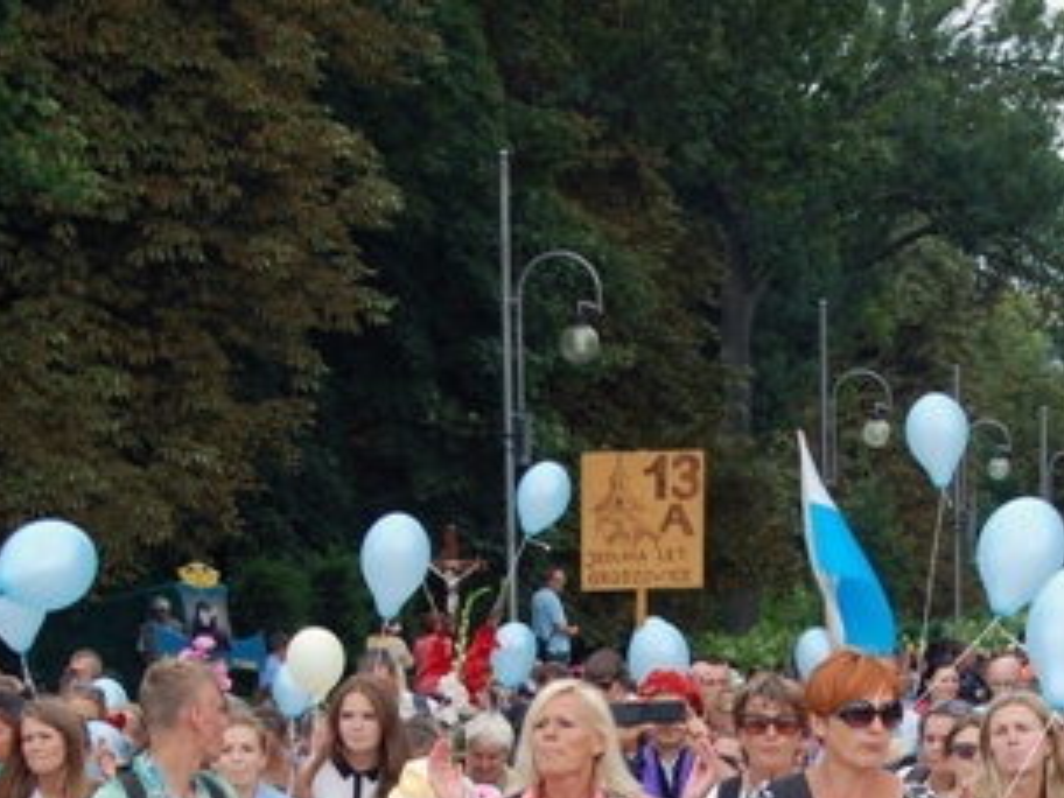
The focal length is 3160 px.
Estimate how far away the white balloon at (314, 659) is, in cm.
1332.8
